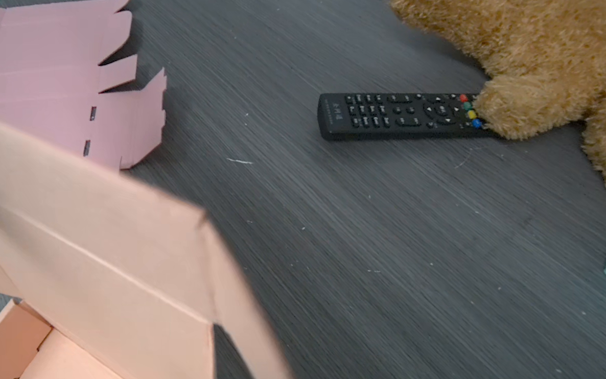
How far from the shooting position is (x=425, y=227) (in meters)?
0.30

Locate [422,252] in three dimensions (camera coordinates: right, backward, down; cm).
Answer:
(8.5, -28.3, 4.6)

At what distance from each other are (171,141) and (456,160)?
9.91 inches

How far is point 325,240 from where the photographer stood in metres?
0.28

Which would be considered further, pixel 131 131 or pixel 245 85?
pixel 245 85

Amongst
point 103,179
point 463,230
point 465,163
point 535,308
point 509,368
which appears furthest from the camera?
point 465,163

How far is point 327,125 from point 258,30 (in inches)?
7.18

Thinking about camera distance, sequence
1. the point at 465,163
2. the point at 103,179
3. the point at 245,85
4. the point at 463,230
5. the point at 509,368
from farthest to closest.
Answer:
the point at 245,85 > the point at 465,163 > the point at 463,230 > the point at 509,368 > the point at 103,179

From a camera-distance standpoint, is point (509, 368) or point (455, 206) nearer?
point (509, 368)

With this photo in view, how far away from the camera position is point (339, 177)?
31.4 centimetres

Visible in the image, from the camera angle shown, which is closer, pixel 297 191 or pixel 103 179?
pixel 103 179

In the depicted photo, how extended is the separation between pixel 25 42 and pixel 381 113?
0.41 meters

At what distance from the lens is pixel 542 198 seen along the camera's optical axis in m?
0.33

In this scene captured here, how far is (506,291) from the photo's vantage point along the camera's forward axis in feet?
0.91

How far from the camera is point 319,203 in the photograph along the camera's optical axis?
0.971 feet

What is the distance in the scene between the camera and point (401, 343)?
23.9cm

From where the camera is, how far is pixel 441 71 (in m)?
0.41

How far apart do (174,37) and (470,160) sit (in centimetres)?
33.1

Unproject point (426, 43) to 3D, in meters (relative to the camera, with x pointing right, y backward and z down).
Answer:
(0.124, -0.442, -0.144)

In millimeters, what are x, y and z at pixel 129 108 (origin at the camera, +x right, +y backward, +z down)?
(-176, -328, -78)

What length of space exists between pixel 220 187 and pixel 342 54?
21.3 centimetres

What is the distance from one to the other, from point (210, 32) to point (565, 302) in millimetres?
403

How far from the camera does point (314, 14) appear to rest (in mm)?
458
